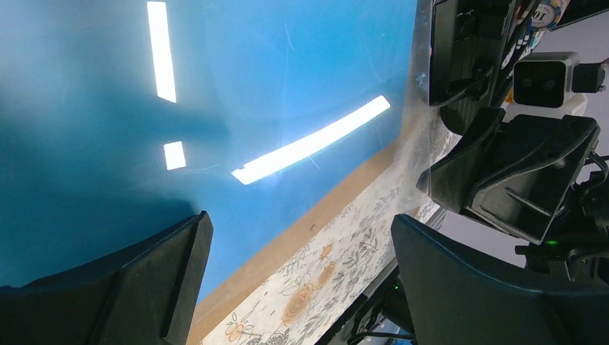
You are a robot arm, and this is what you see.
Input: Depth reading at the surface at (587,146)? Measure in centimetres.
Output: 24 cm
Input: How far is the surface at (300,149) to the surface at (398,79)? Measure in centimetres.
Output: 12 cm
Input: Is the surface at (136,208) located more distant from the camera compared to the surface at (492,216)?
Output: no
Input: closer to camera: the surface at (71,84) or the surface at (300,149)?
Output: the surface at (71,84)
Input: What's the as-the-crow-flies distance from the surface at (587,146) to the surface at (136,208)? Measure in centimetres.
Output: 29 cm
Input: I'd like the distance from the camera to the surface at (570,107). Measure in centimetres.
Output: 28 cm
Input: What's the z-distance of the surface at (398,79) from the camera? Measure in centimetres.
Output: 26 cm
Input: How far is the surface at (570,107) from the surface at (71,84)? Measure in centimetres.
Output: 34 cm
